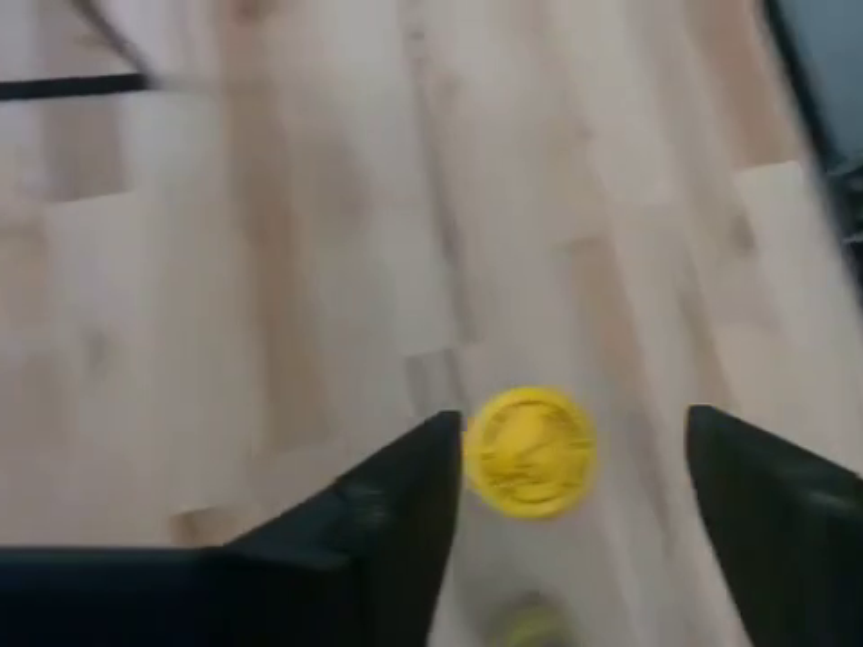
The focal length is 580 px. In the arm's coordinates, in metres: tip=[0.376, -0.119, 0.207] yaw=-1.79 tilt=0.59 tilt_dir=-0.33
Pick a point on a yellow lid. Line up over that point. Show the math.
Yellow lid: at (529, 452)
Going straight down, the gripper lands at: (523, 449)
Error right in the picture ≈ 0.002 m
Error up in the picture ≈ -0.002 m
Picture right, in the arm's axes = (cos(yaw), sin(yaw)) = (cos(-1.79), sin(-1.79)) = (-0.217, -0.976)
Picture up, in the arm's axes = (-sin(yaw), cos(yaw)) = (0.976, -0.217)
Move = error right · picture right + error up · picture up = 0.002 · (-0.217, -0.976) + (-0.002) · (0.976, -0.217) = (-0.002, -0.002) m
Target = tip + move = (0.376, -0.119) + (-0.002, -0.002) = (0.374, -0.121) m
Length of the move = √((-0.002)² + (-0.002)²) = 0.003 m
Lined up before moving (within 0.02 m)? 0.003 < 0.02, so yes
